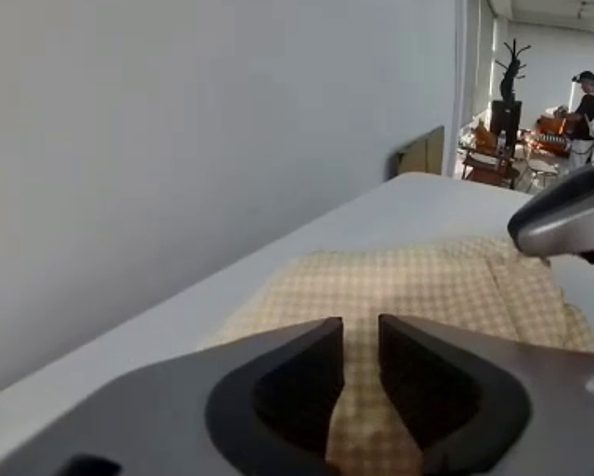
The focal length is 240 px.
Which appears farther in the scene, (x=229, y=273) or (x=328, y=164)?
(x=328, y=164)

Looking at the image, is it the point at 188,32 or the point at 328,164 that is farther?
the point at 328,164

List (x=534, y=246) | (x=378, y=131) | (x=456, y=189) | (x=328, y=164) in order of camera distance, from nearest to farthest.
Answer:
1. (x=534, y=246)
2. (x=456, y=189)
3. (x=328, y=164)
4. (x=378, y=131)

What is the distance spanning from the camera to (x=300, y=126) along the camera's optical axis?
413 mm

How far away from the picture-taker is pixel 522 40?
1.880 m

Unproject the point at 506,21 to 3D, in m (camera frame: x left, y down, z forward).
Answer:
(-3.122, -3.404, 1.848)

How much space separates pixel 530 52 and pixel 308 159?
4713 millimetres

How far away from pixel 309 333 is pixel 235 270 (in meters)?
0.223

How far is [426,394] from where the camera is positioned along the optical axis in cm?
6.7

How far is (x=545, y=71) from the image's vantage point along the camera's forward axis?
1.875m

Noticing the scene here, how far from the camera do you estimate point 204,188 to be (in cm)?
33.9

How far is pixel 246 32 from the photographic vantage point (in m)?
0.282

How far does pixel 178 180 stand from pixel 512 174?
108.01 inches

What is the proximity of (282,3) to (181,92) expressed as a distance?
228 millimetres

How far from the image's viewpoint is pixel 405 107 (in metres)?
0.653

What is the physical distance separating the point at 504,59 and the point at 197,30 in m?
4.496

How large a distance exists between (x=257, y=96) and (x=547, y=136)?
4.508 m

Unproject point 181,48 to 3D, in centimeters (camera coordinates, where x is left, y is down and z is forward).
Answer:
(16.0, -23.2, 24.4)

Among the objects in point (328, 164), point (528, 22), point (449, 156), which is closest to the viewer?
point (328, 164)

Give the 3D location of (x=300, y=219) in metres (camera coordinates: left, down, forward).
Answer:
(-0.006, -0.037, 0.490)

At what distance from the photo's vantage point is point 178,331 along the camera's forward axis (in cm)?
23.4

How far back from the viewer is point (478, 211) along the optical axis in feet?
0.915
